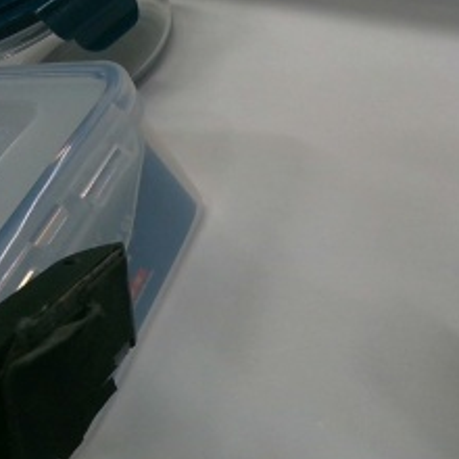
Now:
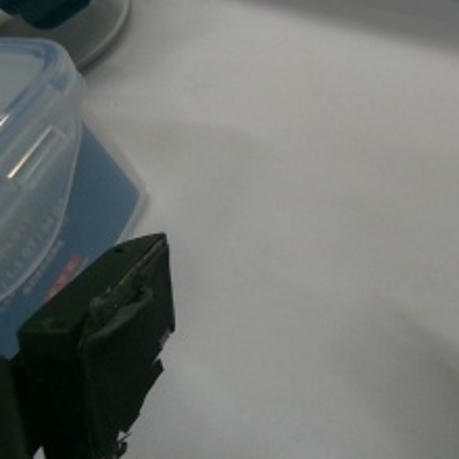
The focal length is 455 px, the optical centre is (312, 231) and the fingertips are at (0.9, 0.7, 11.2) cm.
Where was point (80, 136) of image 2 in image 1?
[142, 153]
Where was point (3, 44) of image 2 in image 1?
[64, 69]
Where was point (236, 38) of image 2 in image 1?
[278, 44]
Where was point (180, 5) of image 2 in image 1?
[219, 16]
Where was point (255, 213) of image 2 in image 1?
[309, 221]
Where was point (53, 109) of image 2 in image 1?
[117, 128]
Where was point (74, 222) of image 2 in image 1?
[139, 237]
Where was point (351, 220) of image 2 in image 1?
[406, 223]
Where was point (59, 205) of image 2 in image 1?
[126, 221]
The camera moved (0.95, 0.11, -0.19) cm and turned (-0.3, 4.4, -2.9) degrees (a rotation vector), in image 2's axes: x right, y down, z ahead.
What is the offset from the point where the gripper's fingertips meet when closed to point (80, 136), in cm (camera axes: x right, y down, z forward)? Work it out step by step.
In image 1: (142, 153)
Lens distortion: small, but there's too little parallax to triangulate reliably
Estimated depth: about 14.5 cm
Right of the camera = (x - centre x) * depth / focal length = (80 - 312) * 14.5 / 455 = -7.4 cm
Down from the camera = (y - centre y) * depth / focal length = (136 - 231) * 14.5 / 455 = -3.0 cm
Offset = (right, down, depth) - fingertips = (-7.4, -3.0, 14.5) - (0.9, 0.7, 11.2) = (-8.3, -3.7, 3.3) cm
Between the fingers? no
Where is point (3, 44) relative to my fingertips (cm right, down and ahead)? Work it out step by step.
In image 1: (64, 69)
Lens distortion: small, but there's too little parallax to triangulate reliably
Estimated depth: about 15.0 cm
Right of the camera = (x - centre x) * depth / focal length = (3 - 312) * 15.0 / 455 = -10.2 cm
Down from the camera = (y - centre y) * depth / focal length = (44 - 231) * 15.0 / 455 = -6.2 cm
Offset = (right, down, depth) - fingertips = (-10.2, -6.2, 15.0) - (0.9, 0.7, 11.2) = (-11.1, -6.9, 3.8) cm
Between the fingers? no
